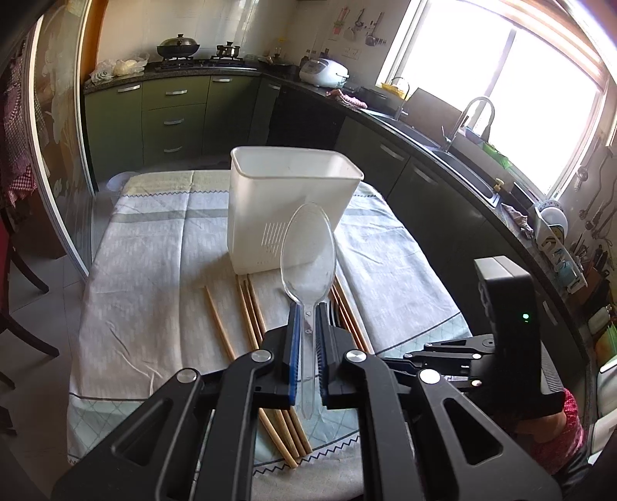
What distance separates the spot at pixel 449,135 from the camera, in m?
~1.025 m
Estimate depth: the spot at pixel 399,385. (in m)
~0.065 m
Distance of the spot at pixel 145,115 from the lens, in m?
~1.069 m
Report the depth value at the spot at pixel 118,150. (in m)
~1.101 m
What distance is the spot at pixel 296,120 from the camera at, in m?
~1.274 m
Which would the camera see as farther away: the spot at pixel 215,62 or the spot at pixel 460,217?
the spot at pixel 215,62
